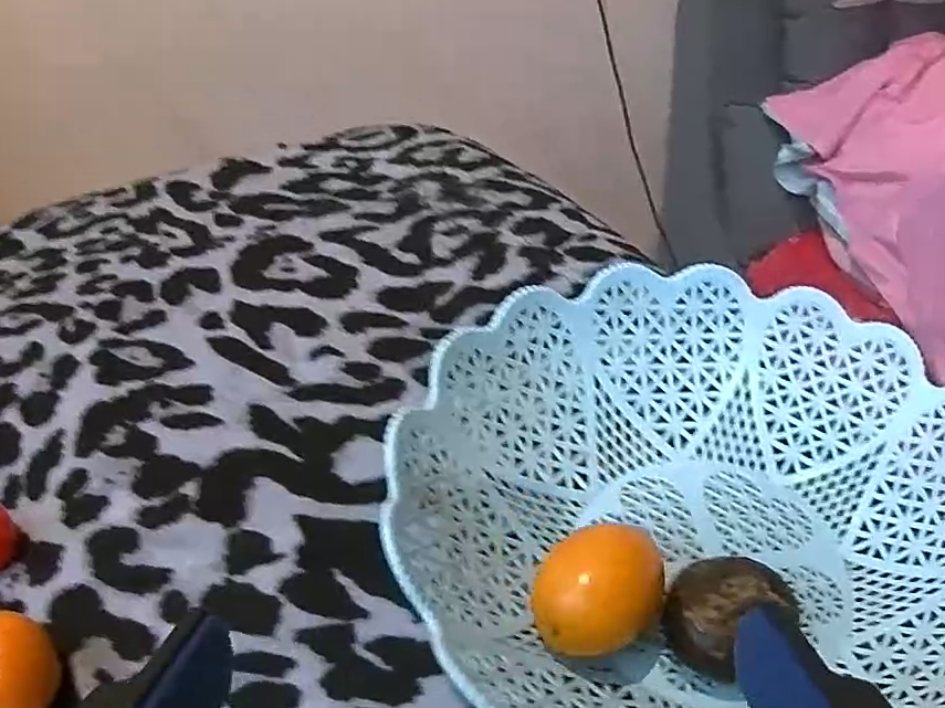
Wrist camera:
Does a 6.1 cm opening suffice to grasp the orange at (597,589) across its width?
(a) No (b) Yes
b

Can you estimate how far the pale blue lattice basket at (787,434) is from the orange at (597,589)?
(a) 26.2 cm (b) 12.6 cm
b

Which has the larger distance to the camera, the orange at (597,589) or the pale blue lattice basket at (787,434)?
(a) the orange (b) the pale blue lattice basket
b

